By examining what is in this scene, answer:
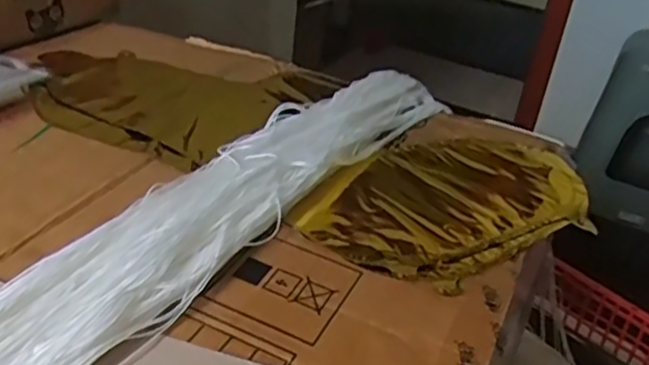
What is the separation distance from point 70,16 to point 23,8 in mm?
57

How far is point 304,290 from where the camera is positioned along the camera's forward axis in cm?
36.0

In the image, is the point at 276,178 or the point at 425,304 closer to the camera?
the point at 425,304

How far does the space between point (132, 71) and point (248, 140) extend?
0.195 meters

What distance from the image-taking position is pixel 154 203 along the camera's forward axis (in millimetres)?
368

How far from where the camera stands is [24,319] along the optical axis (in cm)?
29.1

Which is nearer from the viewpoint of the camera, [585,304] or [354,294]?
[354,294]

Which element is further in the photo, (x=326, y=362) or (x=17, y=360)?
(x=326, y=362)

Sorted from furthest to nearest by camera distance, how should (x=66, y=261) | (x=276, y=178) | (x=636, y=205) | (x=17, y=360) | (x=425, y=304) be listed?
1. (x=636, y=205)
2. (x=276, y=178)
3. (x=425, y=304)
4. (x=66, y=261)
5. (x=17, y=360)

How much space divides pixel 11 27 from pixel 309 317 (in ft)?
1.388

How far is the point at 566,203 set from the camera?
48.0 cm

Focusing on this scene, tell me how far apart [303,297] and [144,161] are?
0.157 meters

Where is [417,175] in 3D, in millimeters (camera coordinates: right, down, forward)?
(67, -5, 484)

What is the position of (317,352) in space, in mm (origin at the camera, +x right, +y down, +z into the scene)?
(-3, 82, 326)

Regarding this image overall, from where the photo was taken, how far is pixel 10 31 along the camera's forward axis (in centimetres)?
60.0

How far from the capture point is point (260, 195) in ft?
1.303

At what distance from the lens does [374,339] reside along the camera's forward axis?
33.7 centimetres

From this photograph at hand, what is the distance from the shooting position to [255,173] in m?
0.404

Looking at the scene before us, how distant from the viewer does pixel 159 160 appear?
17.58 inches

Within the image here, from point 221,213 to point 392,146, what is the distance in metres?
0.182

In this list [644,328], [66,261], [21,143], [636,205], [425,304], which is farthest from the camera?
[636,205]

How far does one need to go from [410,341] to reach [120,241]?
15.4 cm

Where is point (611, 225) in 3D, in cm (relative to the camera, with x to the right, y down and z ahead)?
(78.4, 11.7, 184.4)
